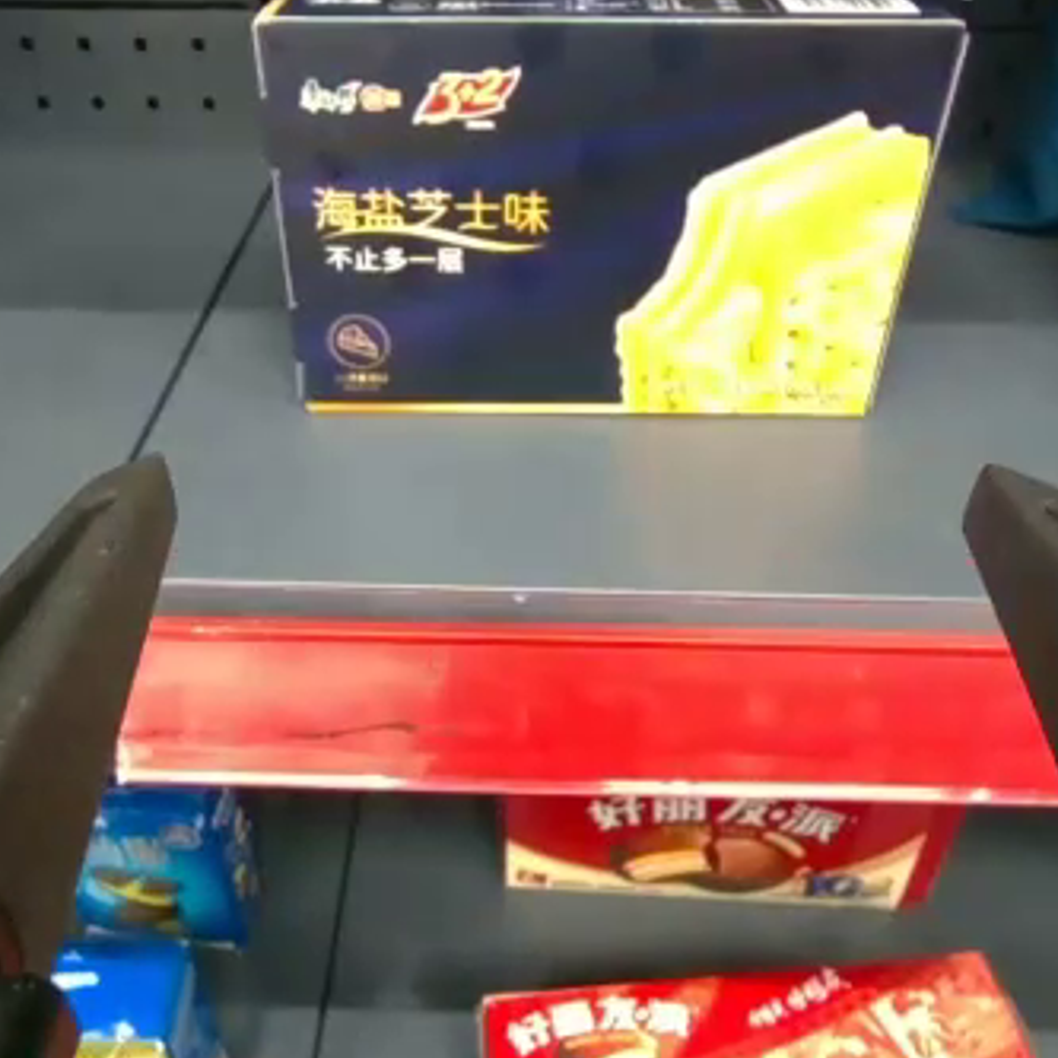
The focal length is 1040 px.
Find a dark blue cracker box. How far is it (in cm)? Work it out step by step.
Position in the image: (605, 176)
Endpoints: (276, 197), (924, 203)
Size in pixels = sqrt((924 - 276)^2 + (203 - 197)^2) = 648 px
Physical size ≈ 16.6 cm
Distance from the camera = focal length * physical size / size in pixels = 1040 * 16.6 / 648 = 26.6 cm
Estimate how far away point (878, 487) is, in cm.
27.6
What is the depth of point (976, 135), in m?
0.46
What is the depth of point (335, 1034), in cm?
57.0
